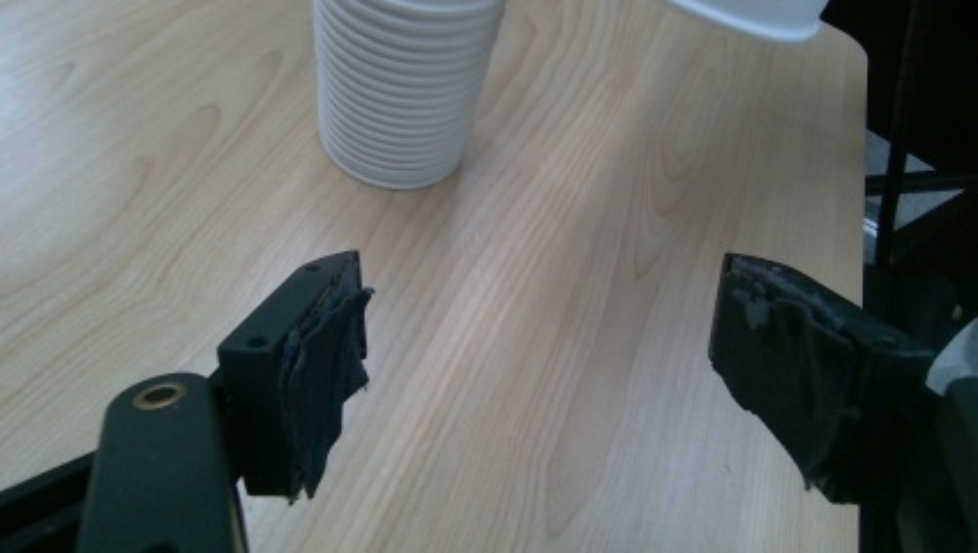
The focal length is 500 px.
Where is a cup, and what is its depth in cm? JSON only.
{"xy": [402, 49], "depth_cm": 17.4}
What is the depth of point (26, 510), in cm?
5.8
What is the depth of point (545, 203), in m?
0.258
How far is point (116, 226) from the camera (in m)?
0.200
